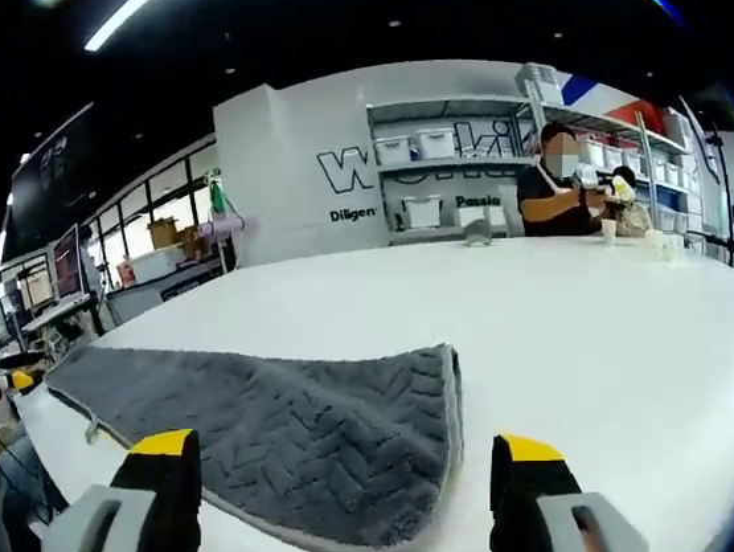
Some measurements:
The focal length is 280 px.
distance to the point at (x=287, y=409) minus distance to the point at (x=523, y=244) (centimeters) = -69.0
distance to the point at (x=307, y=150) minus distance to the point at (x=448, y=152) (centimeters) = 74.3
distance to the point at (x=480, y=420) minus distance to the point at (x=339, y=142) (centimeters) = -243.0
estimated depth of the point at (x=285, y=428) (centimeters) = 17.6
